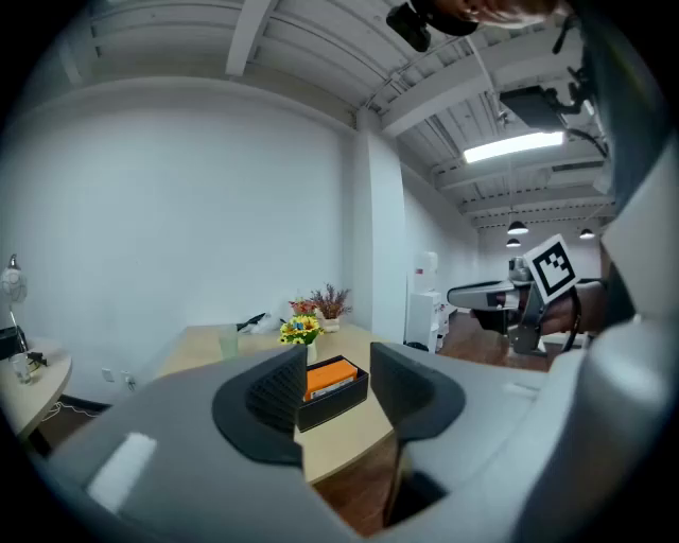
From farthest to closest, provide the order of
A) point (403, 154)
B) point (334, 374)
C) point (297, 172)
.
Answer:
point (403, 154), point (297, 172), point (334, 374)

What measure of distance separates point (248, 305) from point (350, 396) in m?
0.92

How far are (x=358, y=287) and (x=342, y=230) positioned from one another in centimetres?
55.7

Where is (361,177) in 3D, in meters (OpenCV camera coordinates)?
(0.230, -0.923, 1.474)

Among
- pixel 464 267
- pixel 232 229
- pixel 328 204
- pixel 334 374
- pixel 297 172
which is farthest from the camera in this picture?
pixel 464 267

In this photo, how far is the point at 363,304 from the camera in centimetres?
143.0

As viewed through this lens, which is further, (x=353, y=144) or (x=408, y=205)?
(x=408, y=205)

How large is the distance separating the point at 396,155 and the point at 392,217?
91.7cm

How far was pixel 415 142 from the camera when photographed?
6.808ft

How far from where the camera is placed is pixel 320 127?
1.31 meters

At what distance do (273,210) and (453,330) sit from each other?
367.6 centimetres

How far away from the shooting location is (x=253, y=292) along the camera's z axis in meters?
1.02

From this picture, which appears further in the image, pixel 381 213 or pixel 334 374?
pixel 381 213

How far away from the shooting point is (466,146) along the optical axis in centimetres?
186.3

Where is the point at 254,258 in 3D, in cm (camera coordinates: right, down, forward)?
(-58.0, -7.5, 102.5)

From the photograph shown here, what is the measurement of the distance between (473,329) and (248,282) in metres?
3.96

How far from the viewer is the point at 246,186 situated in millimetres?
972

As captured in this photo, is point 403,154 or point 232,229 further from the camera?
point 403,154

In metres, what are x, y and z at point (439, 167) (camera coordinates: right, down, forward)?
(2.005, -2.024, 2.535)

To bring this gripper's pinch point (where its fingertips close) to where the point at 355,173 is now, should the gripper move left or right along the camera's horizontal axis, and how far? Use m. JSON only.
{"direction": "right", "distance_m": 0.176}

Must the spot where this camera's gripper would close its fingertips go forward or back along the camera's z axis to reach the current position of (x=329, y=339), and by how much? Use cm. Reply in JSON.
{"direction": "forward", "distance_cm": 68.4}

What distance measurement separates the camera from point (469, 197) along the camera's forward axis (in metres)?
3.58

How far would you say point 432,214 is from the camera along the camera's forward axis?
9.091 ft

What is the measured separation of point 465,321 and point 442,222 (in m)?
2.39

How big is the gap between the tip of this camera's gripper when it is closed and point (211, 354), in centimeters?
75.2

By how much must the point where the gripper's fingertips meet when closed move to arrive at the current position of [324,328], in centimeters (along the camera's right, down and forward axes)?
(-9.0, 28.7, 77.3)

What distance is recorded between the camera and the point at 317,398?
29.1 cm
